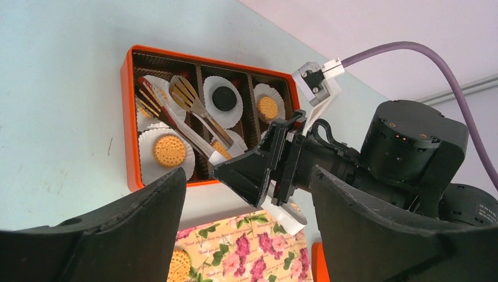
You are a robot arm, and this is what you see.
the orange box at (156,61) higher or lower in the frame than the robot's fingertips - Higher
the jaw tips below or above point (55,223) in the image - Above
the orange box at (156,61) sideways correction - 14.1 cm left
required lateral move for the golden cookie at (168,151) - Left
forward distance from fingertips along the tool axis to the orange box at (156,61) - 25.9 cm
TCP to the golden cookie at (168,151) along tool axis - 14.8 cm
